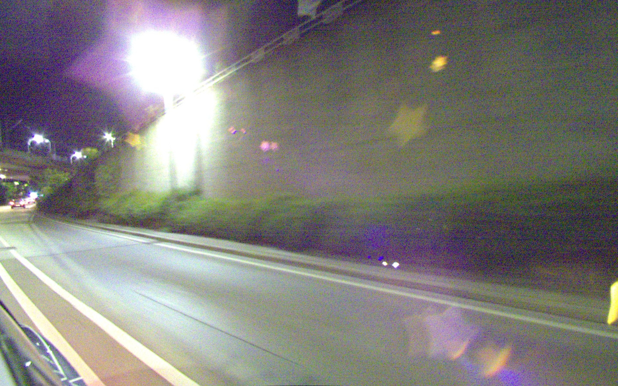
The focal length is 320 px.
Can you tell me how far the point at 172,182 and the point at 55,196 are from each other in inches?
914

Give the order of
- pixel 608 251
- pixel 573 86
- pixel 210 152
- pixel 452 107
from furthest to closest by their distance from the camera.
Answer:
pixel 210 152
pixel 452 107
pixel 573 86
pixel 608 251

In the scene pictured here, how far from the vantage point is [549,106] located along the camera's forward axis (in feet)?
17.3

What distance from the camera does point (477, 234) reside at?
489 cm

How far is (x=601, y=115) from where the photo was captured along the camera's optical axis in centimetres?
486

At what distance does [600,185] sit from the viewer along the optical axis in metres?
4.11

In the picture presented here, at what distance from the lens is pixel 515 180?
4.96m

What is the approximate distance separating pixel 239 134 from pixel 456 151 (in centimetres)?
697

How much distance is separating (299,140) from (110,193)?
14469mm

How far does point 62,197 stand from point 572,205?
3236 cm

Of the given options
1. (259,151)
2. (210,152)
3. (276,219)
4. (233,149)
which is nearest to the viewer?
(276,219)

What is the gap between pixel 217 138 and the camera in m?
11.7

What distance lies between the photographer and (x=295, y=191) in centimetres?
804

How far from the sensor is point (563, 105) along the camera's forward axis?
515 centimetres

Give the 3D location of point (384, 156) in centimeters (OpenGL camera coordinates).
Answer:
(182, 78, -726)

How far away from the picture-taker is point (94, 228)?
1361cm

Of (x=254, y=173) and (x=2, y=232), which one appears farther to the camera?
(x=2, y=232)

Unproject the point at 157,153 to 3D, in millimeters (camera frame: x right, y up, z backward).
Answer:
(-6936, 1786, -15224)

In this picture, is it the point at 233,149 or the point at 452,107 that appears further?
the point at 233,149

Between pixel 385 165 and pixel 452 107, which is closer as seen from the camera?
pixel 452 107

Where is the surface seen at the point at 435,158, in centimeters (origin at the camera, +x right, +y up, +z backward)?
(265, 66, -652)

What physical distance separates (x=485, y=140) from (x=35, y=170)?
65.8m

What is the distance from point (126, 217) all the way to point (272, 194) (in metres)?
10.8
